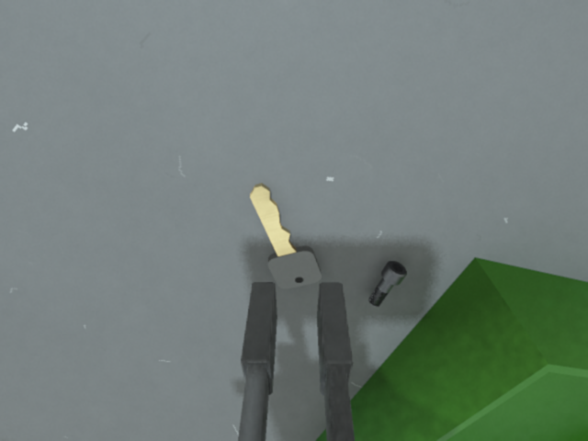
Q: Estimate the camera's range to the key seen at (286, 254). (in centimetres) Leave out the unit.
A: 13
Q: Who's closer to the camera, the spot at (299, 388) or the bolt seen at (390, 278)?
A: bolt seen at (390, 278)
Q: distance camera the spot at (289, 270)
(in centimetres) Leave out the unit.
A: 14
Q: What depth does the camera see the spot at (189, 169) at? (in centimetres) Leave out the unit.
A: 11
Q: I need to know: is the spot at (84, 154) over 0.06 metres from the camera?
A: Yes.
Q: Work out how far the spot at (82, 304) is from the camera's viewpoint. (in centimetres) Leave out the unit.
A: 15
